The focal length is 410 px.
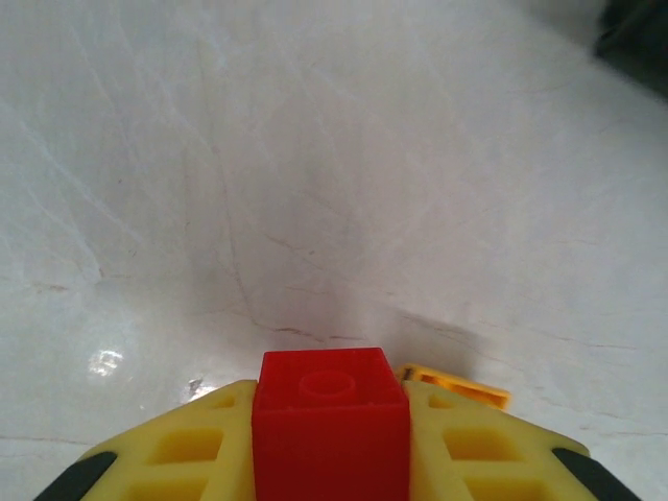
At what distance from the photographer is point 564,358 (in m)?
0.145

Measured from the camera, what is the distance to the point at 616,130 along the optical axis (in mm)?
136

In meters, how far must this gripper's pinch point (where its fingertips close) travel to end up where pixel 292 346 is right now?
0.041

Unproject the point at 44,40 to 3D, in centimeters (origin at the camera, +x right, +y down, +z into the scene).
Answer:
(-7.8, -5.8, 11.2)

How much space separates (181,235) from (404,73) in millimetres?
84

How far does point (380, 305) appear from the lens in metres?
0.134

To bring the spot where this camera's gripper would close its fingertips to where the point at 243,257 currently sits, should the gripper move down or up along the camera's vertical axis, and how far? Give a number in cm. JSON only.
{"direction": "up", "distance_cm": 3.4}

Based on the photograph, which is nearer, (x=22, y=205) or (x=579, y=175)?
(x=22, y=205)

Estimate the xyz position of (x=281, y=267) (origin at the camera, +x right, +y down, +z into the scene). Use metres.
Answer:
(-0.015, 0.005, 0.128)

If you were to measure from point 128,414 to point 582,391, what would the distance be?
15.7 centimetres

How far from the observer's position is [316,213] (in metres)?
0.127

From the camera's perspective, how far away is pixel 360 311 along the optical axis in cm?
13.3

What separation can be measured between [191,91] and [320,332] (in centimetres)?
8.3

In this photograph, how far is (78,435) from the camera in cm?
12.7

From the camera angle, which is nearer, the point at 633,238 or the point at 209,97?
the point at 209,97

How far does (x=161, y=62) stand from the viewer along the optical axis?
0.381 ft

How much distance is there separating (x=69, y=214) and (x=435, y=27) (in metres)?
0.123

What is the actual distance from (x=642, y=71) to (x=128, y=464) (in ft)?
0.459

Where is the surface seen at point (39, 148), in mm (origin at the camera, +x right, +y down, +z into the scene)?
(-82, -29, 115)

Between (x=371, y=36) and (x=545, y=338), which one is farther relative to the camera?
(x=545, y=338)

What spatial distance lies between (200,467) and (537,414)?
13.2 cm

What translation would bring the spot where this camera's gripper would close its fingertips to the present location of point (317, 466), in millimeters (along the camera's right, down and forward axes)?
(-2, 1, -25)

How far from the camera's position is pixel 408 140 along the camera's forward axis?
12.8 centimetres

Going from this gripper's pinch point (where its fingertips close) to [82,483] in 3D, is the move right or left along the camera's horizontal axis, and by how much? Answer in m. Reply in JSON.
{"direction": "left", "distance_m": 0.034}

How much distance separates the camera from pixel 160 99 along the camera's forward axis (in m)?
0.117
